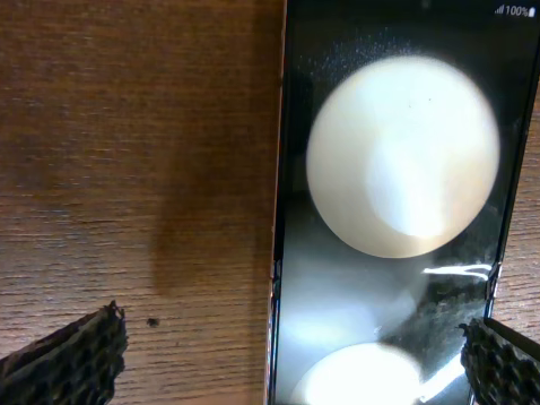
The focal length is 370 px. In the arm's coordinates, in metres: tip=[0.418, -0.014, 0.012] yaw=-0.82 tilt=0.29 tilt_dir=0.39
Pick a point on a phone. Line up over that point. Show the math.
Phone: at (412, 71)
Going straight down, the gripper lands at: (293, 307)
Gap right in the picture ~ 0.032 m
Gap up in the picture ~ 0.068 m
Picture right, in the arm's axes = (cos(yaw), sin(yaw)) = (cos(-0.82), sin(-0.82)) = (0.682, -0.731)
Picture up, in the arm's axes = (-sin(yaw), cos(yaw)) = (0.731, 0.682)
Move = gap right * picture right + gap up * picture up = 0.032 * (0.682, -0.731) + 0.068 * (0.731, 0.682) = (0.072, 0.023) m
Goal = tip + move = (0.418, -0.014) + (0.072, 0.023) = (0.490, 0.009) m
Length of the move = sqrt(0.072**2 + 0.023**2) = 0.076 m
Lined up before the move (within 0.02 m)? 0.076 >= 0.02, so no
